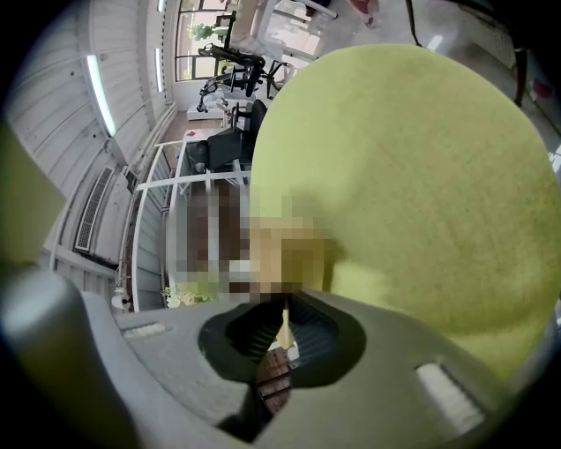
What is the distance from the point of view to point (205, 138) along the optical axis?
2088mm

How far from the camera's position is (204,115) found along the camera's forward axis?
11.204 feet

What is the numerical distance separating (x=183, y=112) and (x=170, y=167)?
3.70m

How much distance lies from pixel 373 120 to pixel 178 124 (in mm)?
5615

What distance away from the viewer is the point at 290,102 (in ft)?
0.48

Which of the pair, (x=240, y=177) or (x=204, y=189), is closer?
(x=240, y=177)

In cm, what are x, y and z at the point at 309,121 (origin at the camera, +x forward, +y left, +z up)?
(12.9, -3.3, 11.8)

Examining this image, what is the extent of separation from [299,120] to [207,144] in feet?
6.03

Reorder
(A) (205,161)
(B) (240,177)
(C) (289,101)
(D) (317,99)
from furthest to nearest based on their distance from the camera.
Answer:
(B) (240,177) → (A) (205,161) → (C) (289,101) → (D) (317,99)

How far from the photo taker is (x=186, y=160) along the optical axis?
201.7 centimetres

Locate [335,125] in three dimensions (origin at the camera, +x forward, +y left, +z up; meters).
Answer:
(0.101, -0.051, 0.091)

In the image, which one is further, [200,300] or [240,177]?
[240,177]

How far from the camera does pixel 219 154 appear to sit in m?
1.42

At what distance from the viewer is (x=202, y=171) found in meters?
2.02

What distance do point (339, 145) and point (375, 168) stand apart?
0.137 feet

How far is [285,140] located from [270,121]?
0.251 feet

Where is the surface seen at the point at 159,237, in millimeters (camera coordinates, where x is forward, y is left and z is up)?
(1589, 1788, -201)

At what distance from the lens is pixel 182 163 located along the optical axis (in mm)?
1734

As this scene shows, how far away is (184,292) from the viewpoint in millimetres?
324

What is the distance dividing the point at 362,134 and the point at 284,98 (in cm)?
15.4

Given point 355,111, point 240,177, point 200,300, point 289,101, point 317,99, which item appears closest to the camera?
point 355,111

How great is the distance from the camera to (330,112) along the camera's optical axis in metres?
0.10

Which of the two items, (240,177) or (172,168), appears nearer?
(240,177)
